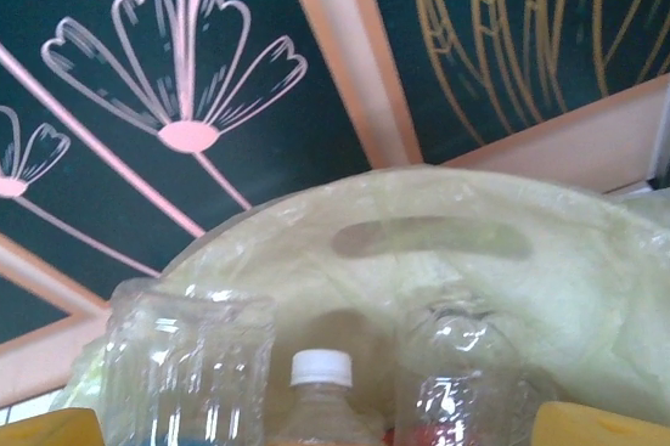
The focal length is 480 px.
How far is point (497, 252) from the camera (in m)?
0.206
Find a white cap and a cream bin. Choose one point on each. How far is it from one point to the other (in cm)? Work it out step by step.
White cap: pixel (321, 368), depth ≈ 22.4 cm
Cream bin: pixel (426, 240), depth ≈ 22.2 cm
Difference in the image plane ≈ 7.7 cm
Depth difference = 22.4 - 22.2 = 0.2 cm
Distance = √(difference in the image plane² + depth difference²) = √(7.7² + 0.2²) = 7.7 cm
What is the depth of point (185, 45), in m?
0.306
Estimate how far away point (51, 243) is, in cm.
42.5
